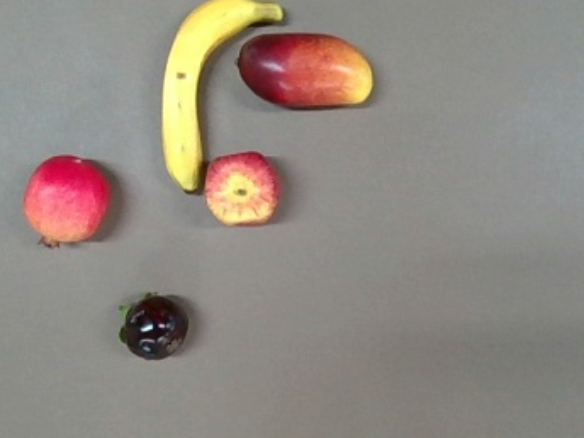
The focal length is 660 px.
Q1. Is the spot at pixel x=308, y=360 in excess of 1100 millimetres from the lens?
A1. No

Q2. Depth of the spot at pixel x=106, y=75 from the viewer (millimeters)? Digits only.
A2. 642

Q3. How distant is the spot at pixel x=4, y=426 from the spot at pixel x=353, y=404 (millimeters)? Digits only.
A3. 360

